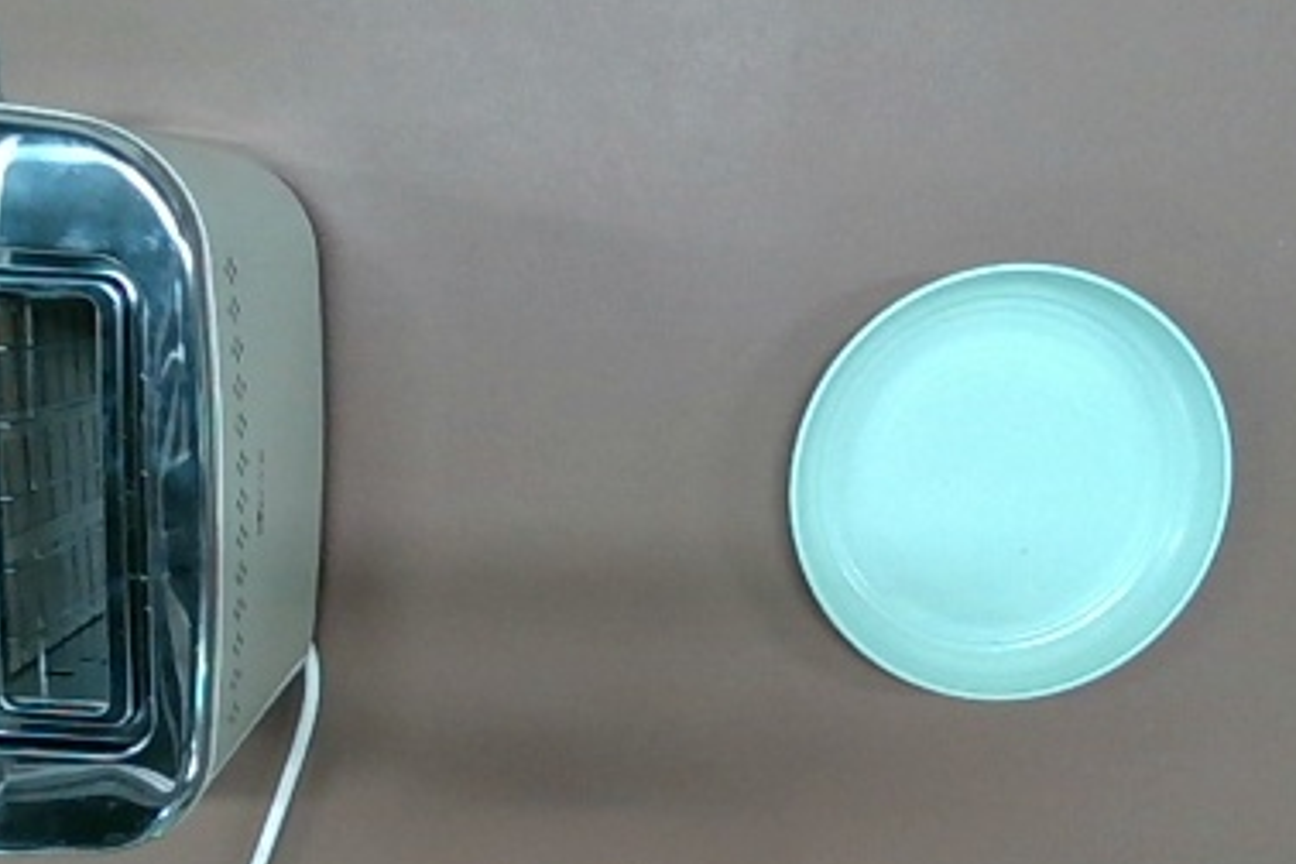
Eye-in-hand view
Prompt: From this photo, how wide is the mint-green plate near (x=1013, y=447)?
Response: Approximately 199 mm

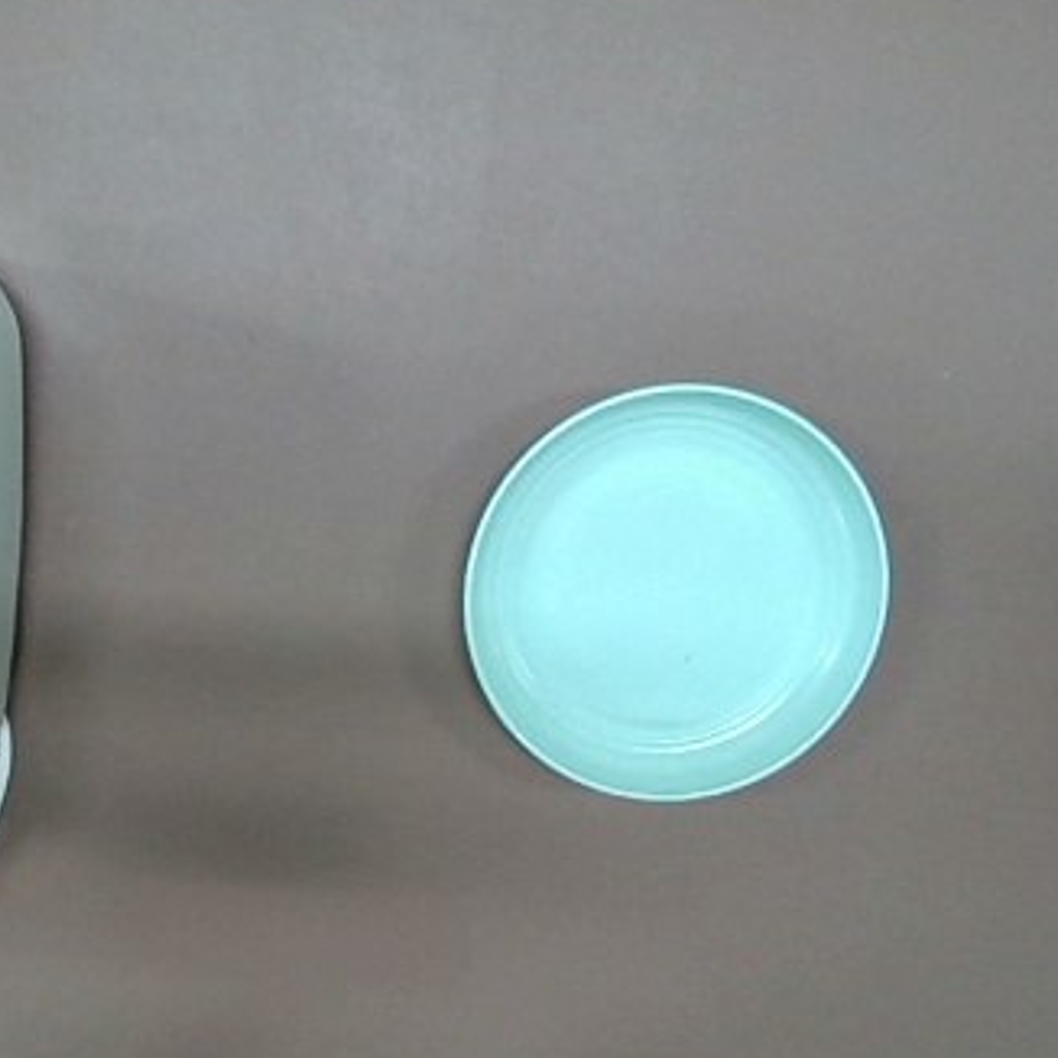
Prompt: From this photo, how wide is the plate near (x=676, y=585)?
Response: Approximately 200 mm

